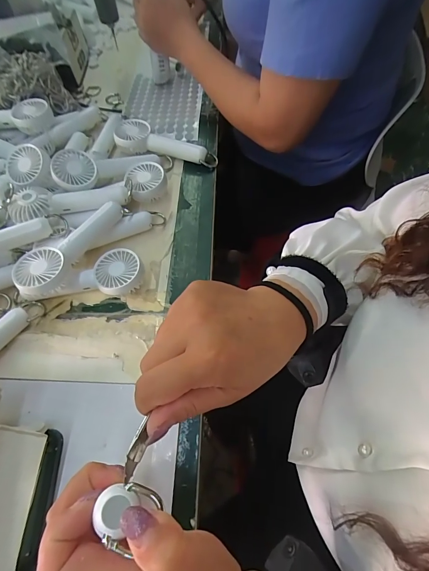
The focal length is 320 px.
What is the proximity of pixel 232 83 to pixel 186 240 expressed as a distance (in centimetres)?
25.0

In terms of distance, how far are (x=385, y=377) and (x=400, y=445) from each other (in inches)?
1.65

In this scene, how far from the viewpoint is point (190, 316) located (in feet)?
0.644

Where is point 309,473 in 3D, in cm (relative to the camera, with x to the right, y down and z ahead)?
(8.1, 16.1, 27.0)

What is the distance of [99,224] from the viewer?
1.260ft

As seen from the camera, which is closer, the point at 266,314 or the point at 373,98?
the point at 266,314

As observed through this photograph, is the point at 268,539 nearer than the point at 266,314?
No

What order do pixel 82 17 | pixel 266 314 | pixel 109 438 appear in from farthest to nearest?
pixel 82 17
pixel 109 438
pixel 266 314

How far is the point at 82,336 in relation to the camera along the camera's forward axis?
0.357 meters

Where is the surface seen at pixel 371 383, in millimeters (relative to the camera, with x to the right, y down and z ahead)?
(109, 69, 220)

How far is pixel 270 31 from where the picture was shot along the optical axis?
0.384 m

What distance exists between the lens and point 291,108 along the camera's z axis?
16.74 inches

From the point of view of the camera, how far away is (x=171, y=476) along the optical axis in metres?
0.285

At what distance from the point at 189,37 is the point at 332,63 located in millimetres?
229

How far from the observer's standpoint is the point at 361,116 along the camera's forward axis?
1.697 feet

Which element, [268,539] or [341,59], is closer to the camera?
[341,59]

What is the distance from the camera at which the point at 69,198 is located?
401 millimetres

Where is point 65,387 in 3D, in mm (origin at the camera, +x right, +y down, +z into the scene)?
(-161, 110, 335)

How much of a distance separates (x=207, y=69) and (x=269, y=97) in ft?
0.408

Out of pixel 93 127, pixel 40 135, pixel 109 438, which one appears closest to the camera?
pixel 109 438

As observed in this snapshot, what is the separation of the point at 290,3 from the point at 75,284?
0.392m

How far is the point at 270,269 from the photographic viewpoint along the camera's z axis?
0.284 meters

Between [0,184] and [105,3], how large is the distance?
357 millimetres
